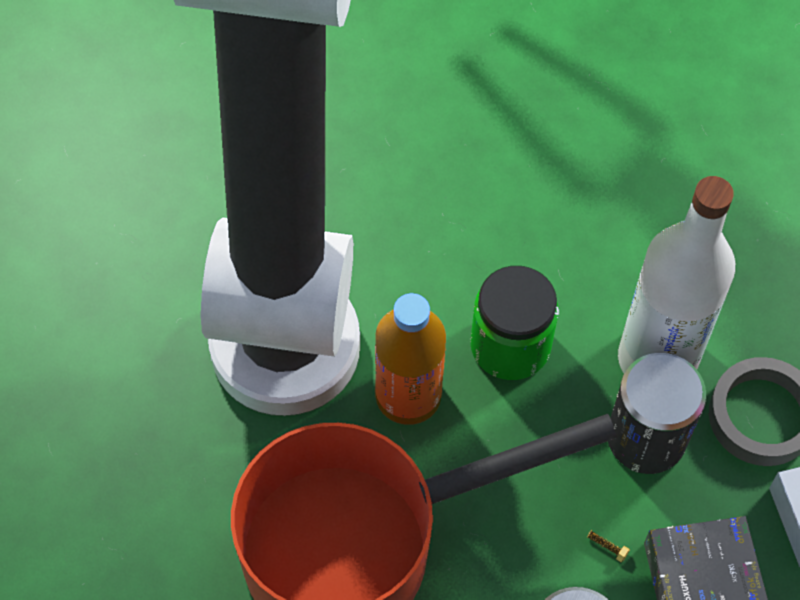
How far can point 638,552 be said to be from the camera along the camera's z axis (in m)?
1.504

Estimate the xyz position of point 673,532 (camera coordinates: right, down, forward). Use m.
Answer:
(0.240, 0.204, 1.474)

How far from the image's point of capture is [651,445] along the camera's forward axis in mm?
1476

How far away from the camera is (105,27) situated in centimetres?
176.4

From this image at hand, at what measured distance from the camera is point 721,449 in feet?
5.088

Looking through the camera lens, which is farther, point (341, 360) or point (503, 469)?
point (341, 360)

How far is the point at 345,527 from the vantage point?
150.7 cm

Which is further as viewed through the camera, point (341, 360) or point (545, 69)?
point (545, 69)

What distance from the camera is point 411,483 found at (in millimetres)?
1470

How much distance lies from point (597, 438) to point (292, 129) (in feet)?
1.259

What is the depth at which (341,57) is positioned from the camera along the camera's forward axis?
68.90 inches

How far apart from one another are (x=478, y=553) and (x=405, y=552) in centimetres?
6.5

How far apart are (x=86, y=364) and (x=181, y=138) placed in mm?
264

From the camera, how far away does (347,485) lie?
5.006ft

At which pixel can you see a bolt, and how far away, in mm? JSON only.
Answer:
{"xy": [609, 546], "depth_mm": 1497}

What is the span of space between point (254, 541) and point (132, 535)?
110 millimetres

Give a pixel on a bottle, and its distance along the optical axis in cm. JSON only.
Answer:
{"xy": [682, 281], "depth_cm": 140.0}

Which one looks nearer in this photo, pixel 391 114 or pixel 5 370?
pixel 5 370

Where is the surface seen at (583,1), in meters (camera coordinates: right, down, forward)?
(0.195, -0.318, 1.787)
